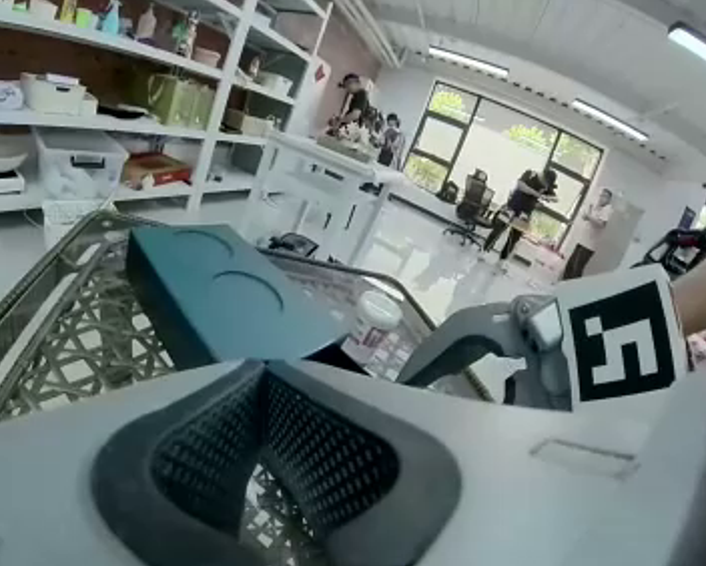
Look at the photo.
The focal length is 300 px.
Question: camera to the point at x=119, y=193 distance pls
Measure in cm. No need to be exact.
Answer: Maybe 129 centimetres.

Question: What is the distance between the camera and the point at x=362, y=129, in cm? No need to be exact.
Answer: About 180 centimetres.

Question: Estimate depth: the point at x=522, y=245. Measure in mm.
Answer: Roughly 5672 millimetres from the viewpoint.

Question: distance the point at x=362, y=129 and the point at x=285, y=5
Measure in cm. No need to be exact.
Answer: 153 centimetres or so.

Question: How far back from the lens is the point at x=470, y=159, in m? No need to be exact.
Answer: Roughly 5.50 metres.

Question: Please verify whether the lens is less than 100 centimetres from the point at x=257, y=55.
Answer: No.

